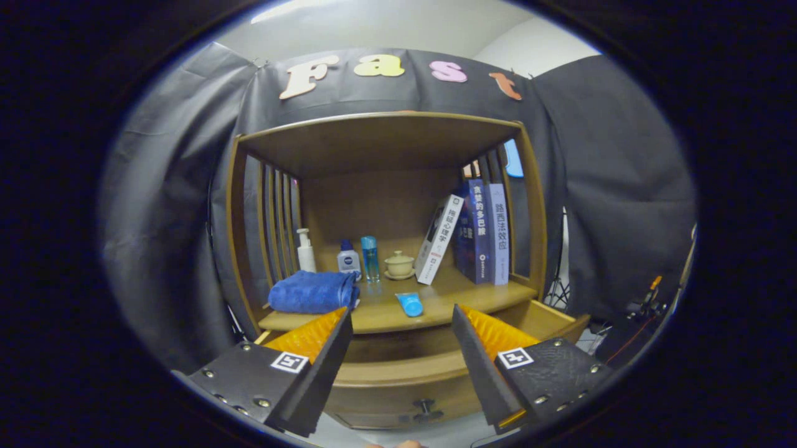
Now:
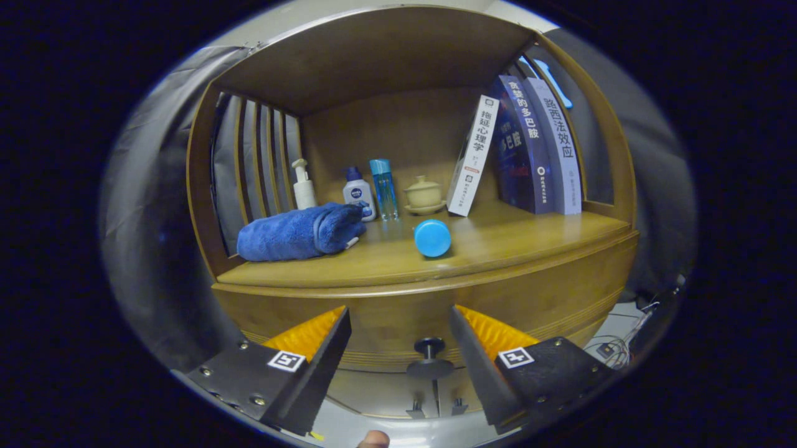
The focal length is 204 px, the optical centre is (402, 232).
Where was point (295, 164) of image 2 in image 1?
[300, 231]
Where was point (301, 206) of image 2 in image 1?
[304, 267]
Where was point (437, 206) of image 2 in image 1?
[408, 275]
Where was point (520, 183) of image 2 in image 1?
[469, 261]
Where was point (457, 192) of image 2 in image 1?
[424, 269]
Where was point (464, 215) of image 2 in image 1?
[428, 284]
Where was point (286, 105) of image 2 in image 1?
[291, 169]
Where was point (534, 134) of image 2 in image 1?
[482, 232]
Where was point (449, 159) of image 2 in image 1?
[419, 234]
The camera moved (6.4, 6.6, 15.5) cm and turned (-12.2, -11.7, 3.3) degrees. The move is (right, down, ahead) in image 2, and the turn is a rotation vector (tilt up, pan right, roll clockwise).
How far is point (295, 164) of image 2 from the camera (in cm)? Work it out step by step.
Same point in image 1: (300, 231)
Lens distortion: too large to triangulate
Depth by eye ≈ 37.9 cm
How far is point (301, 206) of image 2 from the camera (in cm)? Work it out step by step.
Same point in image 1: (304, 267)
Lens distortion: too large to triangulate
Depth by eye ≈ 40.6 cm
